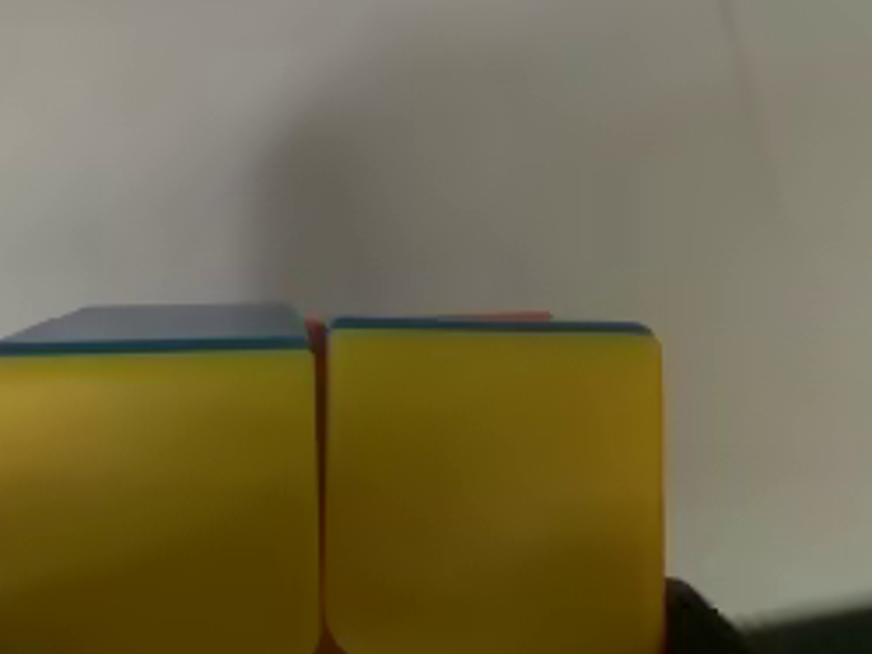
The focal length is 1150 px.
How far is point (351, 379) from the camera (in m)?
0.084
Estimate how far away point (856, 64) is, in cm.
20.0
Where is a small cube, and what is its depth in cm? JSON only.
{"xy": [492, 417], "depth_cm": 8.4}
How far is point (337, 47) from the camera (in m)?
0.202
